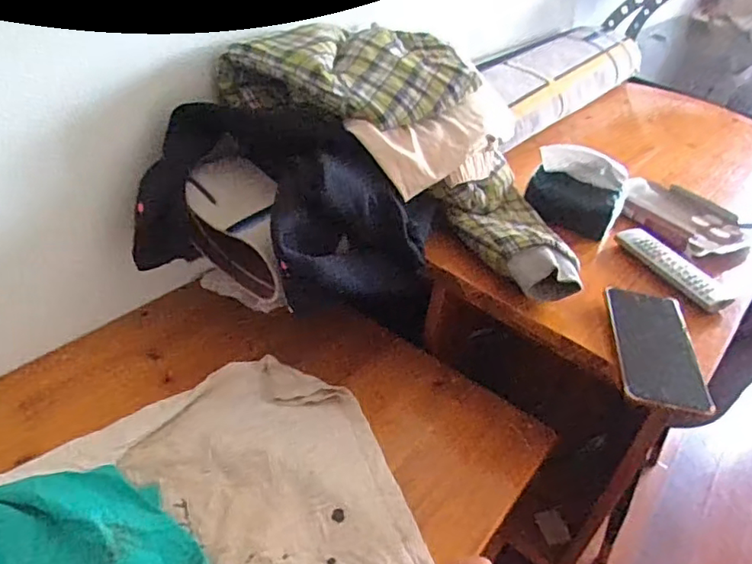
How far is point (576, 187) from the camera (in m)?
0.73
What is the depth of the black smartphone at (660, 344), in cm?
58.5
